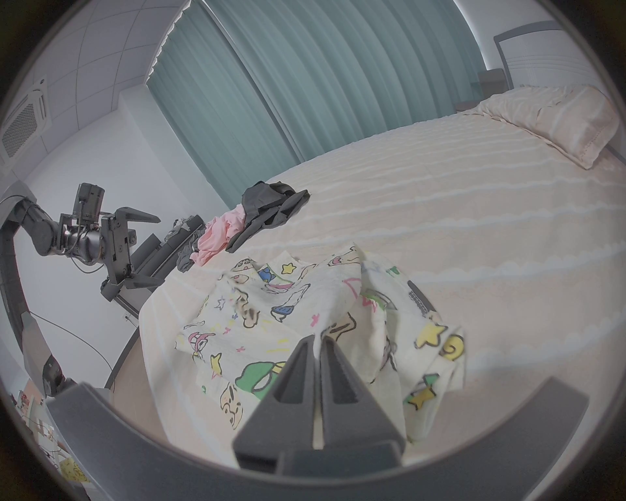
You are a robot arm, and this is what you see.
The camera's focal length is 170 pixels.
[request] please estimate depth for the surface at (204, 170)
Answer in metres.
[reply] Looking through the camera, the surface at (204, 170) is about 2.072 metres away.
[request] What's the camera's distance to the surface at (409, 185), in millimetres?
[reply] The surface at (409, 185) has a depth from the camera of 277 millimetres.
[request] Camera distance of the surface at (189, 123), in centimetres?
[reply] The surface at (189, 123) sits 156.5 centimetres from the camera.
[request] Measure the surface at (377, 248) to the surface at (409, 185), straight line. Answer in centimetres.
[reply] As the crow flies, the surface at (377, 248) to the surface at (409, 185) is 17.2 centimetres.
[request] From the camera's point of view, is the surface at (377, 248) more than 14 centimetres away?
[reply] Yep
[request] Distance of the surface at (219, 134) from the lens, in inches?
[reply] The distance from the camera to the surface at (219, 134) is 62.8 inches.
